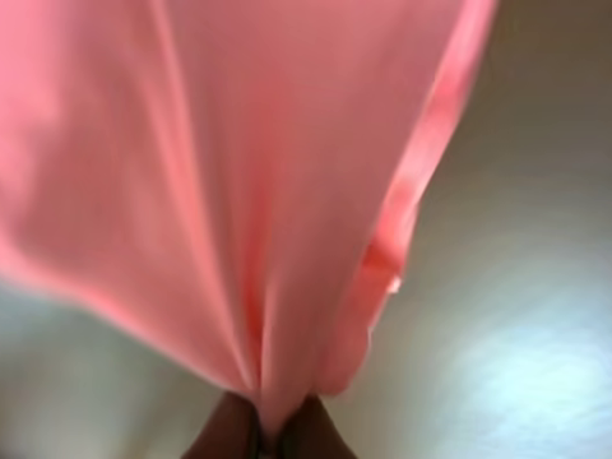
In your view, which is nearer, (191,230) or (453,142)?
(453,142)

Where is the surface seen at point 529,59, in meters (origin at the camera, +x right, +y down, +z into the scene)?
(0.091, -0.070, 0.177)

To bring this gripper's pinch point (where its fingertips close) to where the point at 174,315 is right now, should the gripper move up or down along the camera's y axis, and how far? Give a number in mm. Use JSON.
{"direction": "down", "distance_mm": 22}

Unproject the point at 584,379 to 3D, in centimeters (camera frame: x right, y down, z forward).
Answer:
(14.0, 7.6, 22.2)

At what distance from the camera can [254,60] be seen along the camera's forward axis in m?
0.196

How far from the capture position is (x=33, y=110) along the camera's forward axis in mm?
230

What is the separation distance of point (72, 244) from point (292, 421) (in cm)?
24.9

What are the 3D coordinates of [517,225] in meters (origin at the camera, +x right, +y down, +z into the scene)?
(0.098, -0.002, 0.201)

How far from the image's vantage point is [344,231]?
0.216 m

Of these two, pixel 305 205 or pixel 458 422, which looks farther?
pixel 458 422

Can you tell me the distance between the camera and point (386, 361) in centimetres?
24.3

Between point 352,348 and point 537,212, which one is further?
point 352,348

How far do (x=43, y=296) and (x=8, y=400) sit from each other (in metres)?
0.137

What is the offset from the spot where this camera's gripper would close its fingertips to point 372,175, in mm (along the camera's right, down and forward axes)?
(41, -61, 112)

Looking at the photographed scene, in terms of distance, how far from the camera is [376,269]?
0.223 metres

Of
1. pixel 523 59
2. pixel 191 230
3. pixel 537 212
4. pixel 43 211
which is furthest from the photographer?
pixel 43 211

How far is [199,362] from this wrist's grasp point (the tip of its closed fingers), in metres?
0.198

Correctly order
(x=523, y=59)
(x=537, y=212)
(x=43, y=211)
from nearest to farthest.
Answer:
1. (x=523, y=59)
2. (x=537, y=212)
3. (x=43, y=211)

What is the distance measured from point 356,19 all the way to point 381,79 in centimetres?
2.8

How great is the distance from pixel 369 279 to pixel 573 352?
0.105m

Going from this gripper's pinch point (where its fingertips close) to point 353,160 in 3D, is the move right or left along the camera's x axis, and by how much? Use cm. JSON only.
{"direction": "right", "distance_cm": 3.2}

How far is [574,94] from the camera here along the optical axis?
179 mm

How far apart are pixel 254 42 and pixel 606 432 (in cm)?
26.8

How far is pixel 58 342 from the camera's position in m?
0.298

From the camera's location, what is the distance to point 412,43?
183 millimetres

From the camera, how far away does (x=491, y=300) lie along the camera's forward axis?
0.217 meters

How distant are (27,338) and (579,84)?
0.382m
